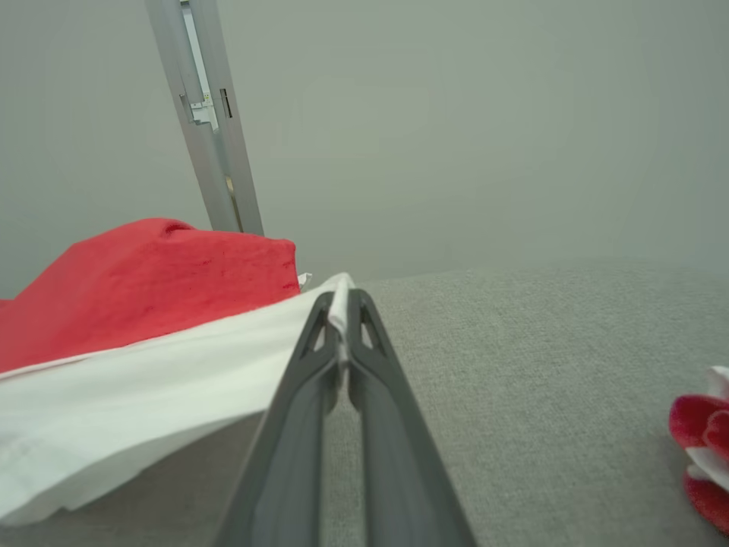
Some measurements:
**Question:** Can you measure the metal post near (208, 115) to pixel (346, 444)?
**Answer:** 465 millimetres.

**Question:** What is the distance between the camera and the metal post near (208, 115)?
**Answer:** 481 millimetres.

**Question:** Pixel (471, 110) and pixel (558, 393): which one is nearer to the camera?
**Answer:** Pixel (558, 393).

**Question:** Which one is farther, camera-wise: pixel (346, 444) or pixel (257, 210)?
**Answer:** Pixel (257, 210).

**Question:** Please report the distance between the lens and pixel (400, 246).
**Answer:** 614 millimetres.

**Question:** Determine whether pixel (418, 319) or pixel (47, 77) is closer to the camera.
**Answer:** Pixel (418, 319).

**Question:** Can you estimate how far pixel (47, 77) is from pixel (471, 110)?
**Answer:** 552 millimetres.

